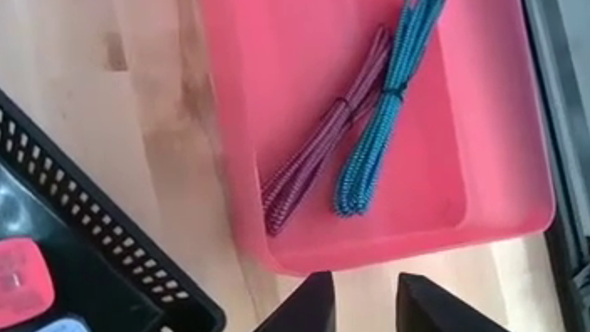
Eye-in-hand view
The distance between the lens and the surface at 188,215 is 0.30 meters.
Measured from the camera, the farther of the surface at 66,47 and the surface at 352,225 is the surface at 352,225.
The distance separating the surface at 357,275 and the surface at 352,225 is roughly 0.03 meters.
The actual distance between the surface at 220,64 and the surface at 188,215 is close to 0.08 meters.
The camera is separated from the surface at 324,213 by 0.33 meters.
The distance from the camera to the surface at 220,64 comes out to 0.30 meters.
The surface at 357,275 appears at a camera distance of 0.34 meters.
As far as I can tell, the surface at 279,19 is 0.34 meters from the camera.
